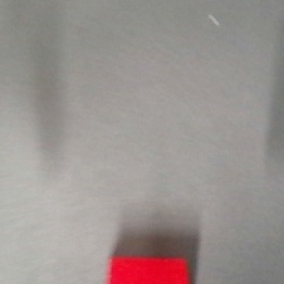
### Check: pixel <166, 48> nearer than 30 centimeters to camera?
yes

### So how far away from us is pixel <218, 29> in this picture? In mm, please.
192 millimeters

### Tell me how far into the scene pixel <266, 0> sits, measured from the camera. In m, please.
0.189 meters

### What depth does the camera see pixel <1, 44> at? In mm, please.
192 millimeters

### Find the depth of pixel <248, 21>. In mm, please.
192 millimeters

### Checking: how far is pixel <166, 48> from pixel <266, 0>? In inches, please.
1.7 inches

